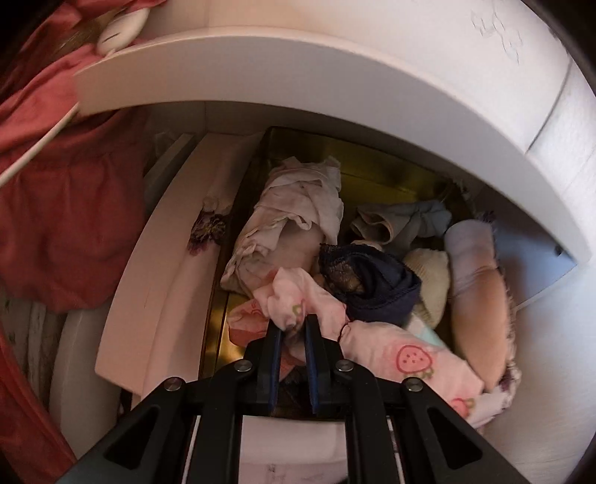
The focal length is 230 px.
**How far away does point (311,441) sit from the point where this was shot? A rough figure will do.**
About 5 in from the camera.

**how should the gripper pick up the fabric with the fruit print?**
pinch a loose fold gently and lift it slowly so it doesn't snag on the other clothes.

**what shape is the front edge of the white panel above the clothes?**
a curved arch

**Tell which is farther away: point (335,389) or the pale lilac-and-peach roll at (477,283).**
The pale lilac-and-peach roll at (477,283) is the farther one.

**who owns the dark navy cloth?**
can't tell from the photo

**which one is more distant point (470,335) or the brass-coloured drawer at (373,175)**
The farther one is the brass-coloured drawer at (373,175).

